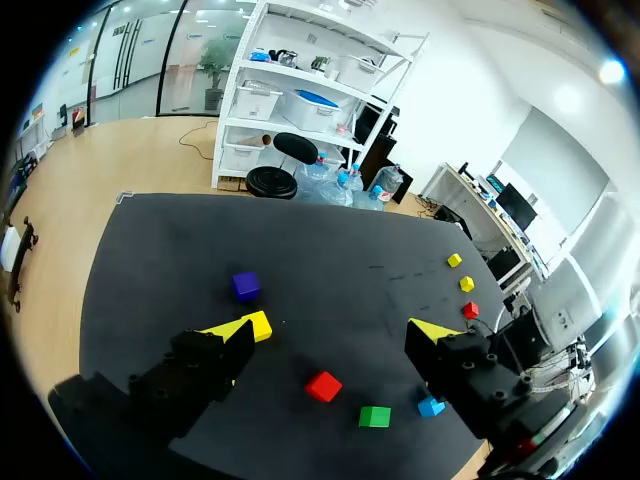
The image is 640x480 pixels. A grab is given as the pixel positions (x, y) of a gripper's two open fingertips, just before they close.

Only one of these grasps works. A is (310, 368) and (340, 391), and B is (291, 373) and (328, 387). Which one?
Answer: A

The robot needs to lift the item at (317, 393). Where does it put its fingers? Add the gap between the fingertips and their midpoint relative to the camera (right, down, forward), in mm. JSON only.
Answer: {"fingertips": [[304, 374], [334, 400]], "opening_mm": 54, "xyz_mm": [-13, 182, 223]}

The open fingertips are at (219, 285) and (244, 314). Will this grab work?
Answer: No

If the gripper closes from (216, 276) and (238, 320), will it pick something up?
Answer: No

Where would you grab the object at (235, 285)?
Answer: [[226, 295], [262, 286]]

